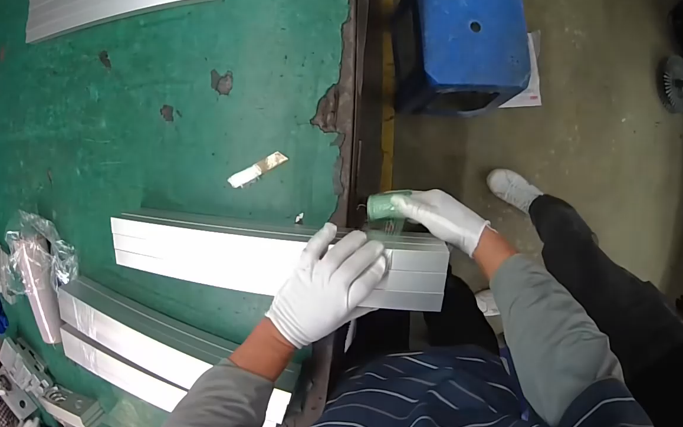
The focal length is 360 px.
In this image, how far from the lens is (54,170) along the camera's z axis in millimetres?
549

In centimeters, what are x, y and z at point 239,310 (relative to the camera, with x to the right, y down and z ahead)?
(-16.4, 16.3, 56.9)

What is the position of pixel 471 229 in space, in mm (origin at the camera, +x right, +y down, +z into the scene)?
(167, 23, 446)

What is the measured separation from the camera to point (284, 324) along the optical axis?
16.65 inches

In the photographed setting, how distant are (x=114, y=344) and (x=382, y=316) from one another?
2.052 feet

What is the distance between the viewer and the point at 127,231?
1.578 ft

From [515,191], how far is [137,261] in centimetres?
105.0

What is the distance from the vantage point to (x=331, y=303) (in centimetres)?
40.7

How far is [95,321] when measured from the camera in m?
0.519

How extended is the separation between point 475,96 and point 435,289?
0.945 m

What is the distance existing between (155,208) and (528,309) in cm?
56.5

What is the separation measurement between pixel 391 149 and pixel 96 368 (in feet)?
3.389

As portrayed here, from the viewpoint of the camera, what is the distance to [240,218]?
53.4cm

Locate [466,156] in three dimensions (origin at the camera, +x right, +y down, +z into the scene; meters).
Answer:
(0.417, -0.178, 1.143)

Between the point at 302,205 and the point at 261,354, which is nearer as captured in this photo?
the point at 261,354

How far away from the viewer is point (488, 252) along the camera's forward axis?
0.432m

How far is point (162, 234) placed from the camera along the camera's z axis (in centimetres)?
48.4

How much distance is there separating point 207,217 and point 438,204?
0.345m

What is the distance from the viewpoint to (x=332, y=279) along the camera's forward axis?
410mm
